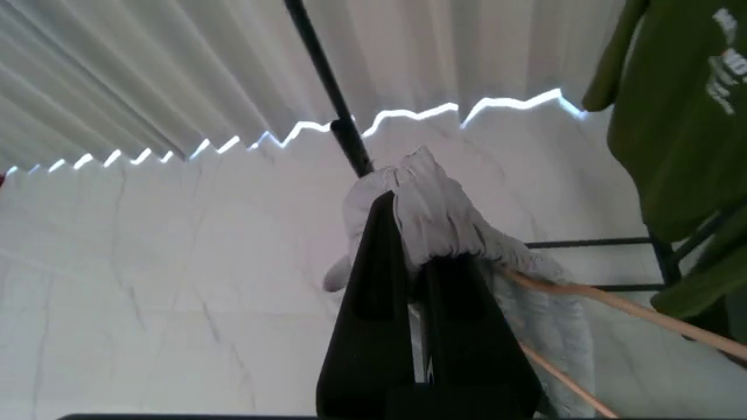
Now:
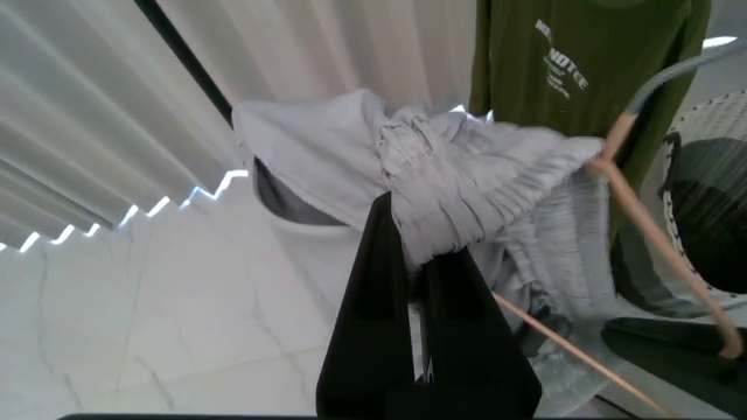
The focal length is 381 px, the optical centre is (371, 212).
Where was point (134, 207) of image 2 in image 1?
[206, 141]
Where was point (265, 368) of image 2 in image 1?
[307, 323]
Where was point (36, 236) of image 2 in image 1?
[118, 153]
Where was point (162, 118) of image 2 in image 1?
[246, 58]
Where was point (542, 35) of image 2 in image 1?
[719, 30]
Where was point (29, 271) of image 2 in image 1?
[110, 185]
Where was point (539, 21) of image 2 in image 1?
[723, 11]
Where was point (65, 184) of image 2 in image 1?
[149, 110]
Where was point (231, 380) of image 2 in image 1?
[274, 327]
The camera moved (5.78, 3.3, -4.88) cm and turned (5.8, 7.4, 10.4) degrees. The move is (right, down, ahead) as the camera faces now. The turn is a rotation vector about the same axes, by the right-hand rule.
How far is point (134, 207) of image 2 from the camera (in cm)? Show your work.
Match in image 1: (206, 141)
Lens distortion: small
Without the rotation = (206, 141) rotated by (-5.8, -7.4, -10.4) degrees = (139, 214)
Disparity in y = 214 - 207 = 7 px, too small to triangulate
Estimated depth ~ 175.2 cm
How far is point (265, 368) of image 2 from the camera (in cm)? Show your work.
Match in image 1: (307, 323)
Lens distortion: small
Without the rotation = (307, 323) rotated by (-5.8, -7.4, -10.4) degrees = (278, 385)
Disparity in y = 385 - 368 = 17 px
Pixels from centre = 385 - 212 = 173 px
Depth = (focal length * move down - pixels from centre * move ahead) / disparity = (381 * 3.3 - 173 * (-4.88)) / 17 = (1257.3 - (-844.24)) / 17 = 2101.54 / 17 = 123.6 cm
